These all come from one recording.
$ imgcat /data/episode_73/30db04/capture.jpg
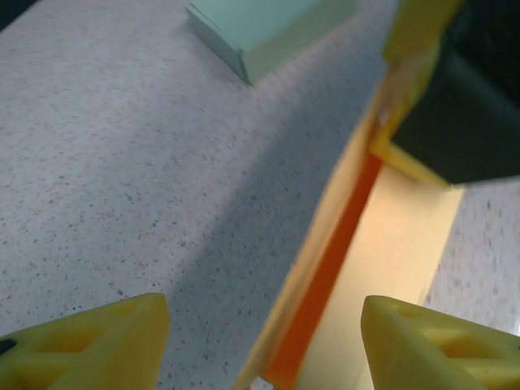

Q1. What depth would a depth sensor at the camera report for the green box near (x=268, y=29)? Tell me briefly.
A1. 297 millimetres.

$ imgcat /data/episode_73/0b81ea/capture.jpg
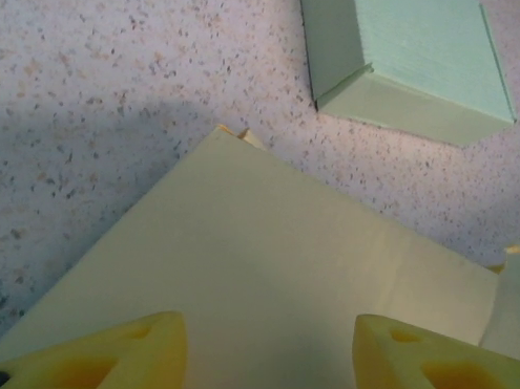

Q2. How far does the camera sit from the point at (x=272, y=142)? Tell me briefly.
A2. The depth is 207 millimetres.

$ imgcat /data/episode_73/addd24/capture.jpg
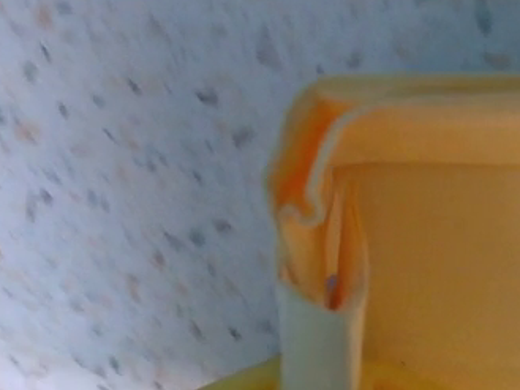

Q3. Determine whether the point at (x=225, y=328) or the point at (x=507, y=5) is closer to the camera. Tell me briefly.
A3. That would be the point at (x=507, y=5).

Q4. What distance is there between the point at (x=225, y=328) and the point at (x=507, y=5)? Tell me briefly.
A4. Around 64 millimetres.

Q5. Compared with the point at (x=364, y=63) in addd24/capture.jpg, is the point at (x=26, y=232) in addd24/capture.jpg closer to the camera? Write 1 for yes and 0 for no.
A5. 0

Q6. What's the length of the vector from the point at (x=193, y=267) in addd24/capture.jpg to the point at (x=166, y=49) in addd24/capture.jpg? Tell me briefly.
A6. Somewhere around 34 millimetres.

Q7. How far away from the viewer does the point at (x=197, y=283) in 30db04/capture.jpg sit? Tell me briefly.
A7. The camera is 254 millimetres from the point at (x=197, y=283) in 30db04/capture.jpg.

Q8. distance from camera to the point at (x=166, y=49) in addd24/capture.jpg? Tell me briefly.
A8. I'd say 90 millimetres.

